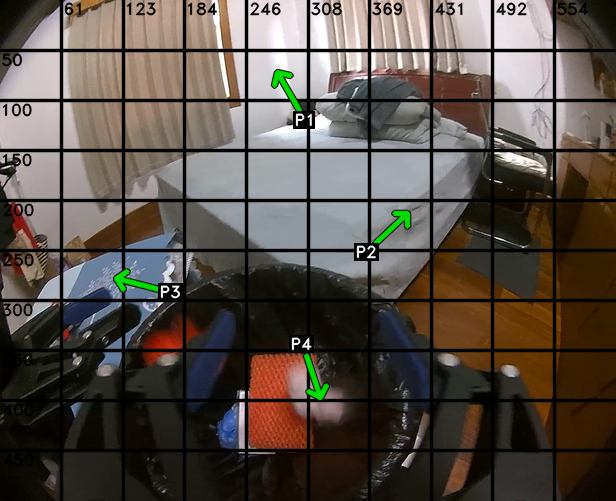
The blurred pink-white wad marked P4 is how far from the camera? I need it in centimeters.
24.8
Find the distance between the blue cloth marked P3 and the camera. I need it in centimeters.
37.6
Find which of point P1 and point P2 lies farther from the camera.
point P1
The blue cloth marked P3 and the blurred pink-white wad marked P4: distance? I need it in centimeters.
46.1
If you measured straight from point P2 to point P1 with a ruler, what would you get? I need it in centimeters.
272.1
